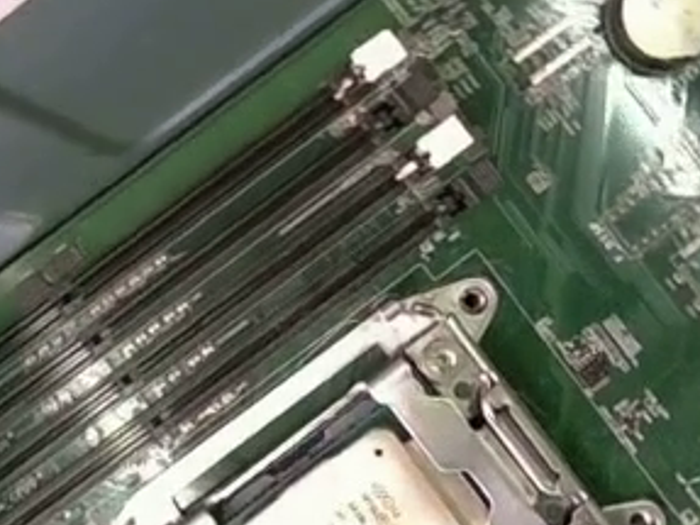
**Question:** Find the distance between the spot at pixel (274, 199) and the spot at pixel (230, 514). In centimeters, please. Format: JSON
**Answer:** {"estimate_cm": 6.4}

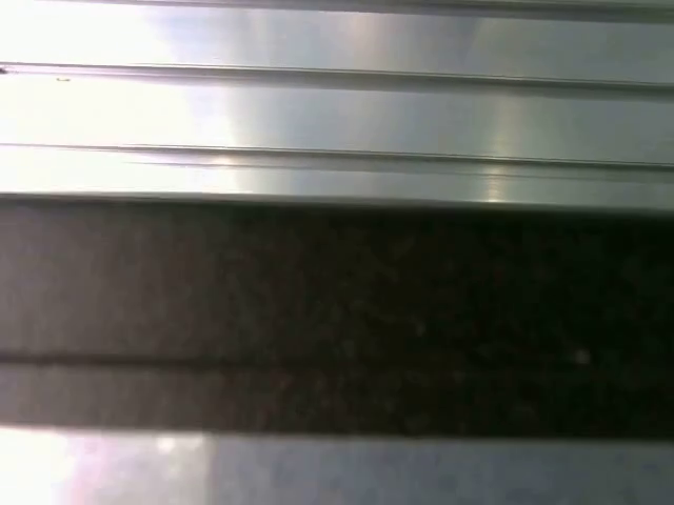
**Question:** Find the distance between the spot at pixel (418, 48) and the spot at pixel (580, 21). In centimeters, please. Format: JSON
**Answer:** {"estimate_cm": 8.1}

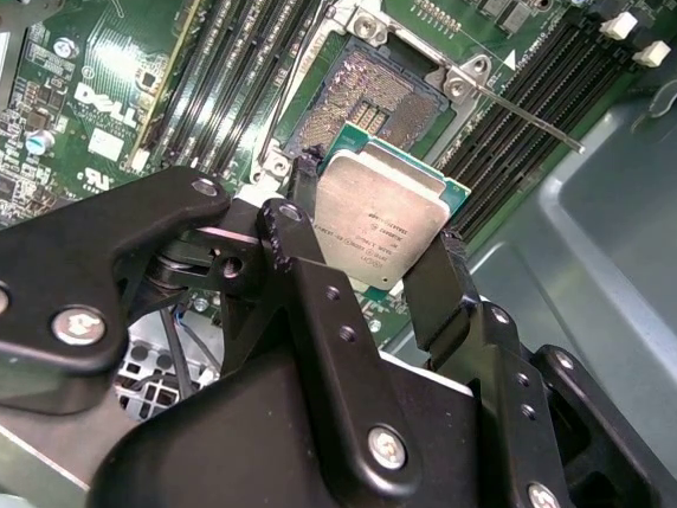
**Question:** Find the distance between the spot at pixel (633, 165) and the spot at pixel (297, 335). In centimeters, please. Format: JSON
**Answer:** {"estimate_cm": 17.9}

